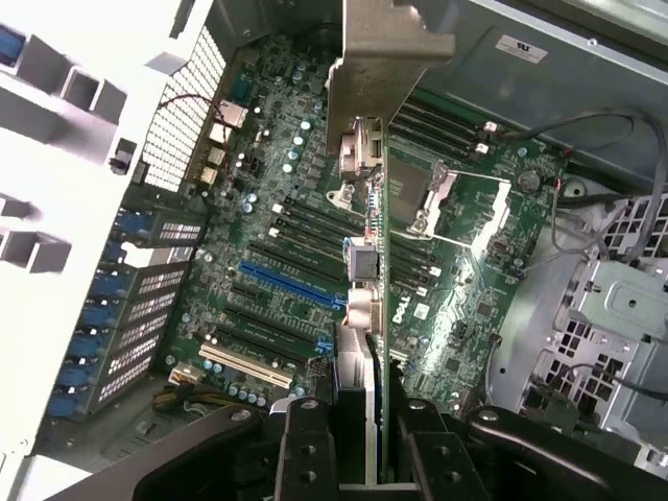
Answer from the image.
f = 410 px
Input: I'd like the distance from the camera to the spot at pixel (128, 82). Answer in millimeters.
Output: 382 mm
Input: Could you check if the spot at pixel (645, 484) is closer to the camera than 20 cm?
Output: Yes
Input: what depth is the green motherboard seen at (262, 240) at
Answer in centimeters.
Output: 37.1 cm
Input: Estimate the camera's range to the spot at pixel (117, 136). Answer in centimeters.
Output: 22.0 cm
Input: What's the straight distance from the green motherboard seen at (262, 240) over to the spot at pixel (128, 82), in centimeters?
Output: 19.7 cm
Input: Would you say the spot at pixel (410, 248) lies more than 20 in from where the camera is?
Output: No
